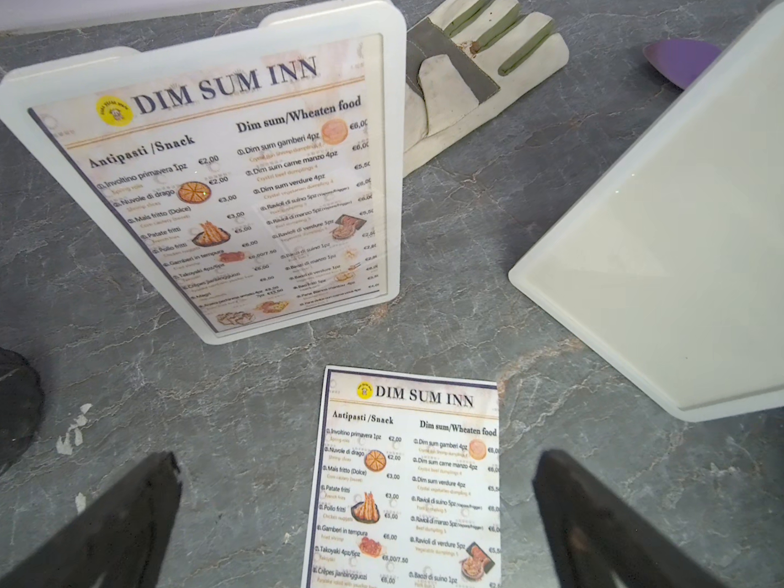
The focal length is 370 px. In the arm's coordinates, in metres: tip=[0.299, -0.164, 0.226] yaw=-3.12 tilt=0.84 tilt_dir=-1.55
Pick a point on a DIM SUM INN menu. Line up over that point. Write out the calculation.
DIM SUM INN menu: pixel (404, 534)
Going straight down, the gripper lands at: (348, 436)
Offset right in the image ≈ 0.041 m
Offset up in the image ≈ -0.063 m
Image right, in the arm's axes = (cos(yaw), sin(yaw)) = (cos(-3.12), sin(-3.12)) = (-1.000, -0.022)
Image up, in the arm's axes = (-sin(yaw), cos(yaw)) = (0.022, -1.000)
Move = offset right × image right + offset up × image up = 0.041 × (-1.000, -0.022) + (-0.063) × (0.022, -1.000) = (-0.042, 0.062) m
New position = tip + move = (0.299, -0.164) + (-0.042, 0.062) = (0.257, -0.102) m
Distance to move = √((-0.042)² + 0.062²) = 0.075 m
Lined up to begin with (within 0.02 m)? 0.075 ≥ 0.02, so no
